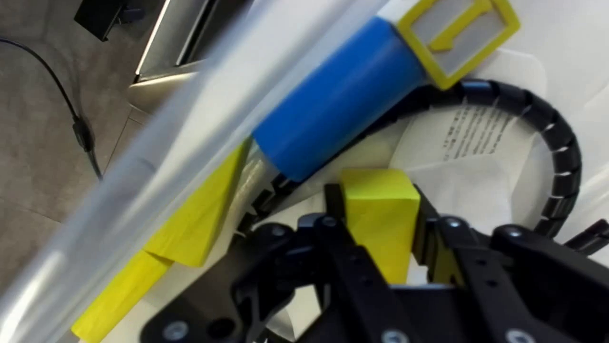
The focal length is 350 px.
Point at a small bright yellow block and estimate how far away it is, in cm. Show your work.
Position in the image: (146, 267)
Edges: (108, 284), (132, 306)
Size in the image = √((132 − 108)² + (306 − 284)²) = 33 px
Physical size ≈ 1.5 cm
Distance from the camera = focal length × physical size ÷ size in the image = 350 × 1.5 ÷ 33 = 15.9 cm
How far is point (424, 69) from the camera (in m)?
0.121
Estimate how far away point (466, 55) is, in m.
0.117
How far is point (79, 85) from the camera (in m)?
0.989
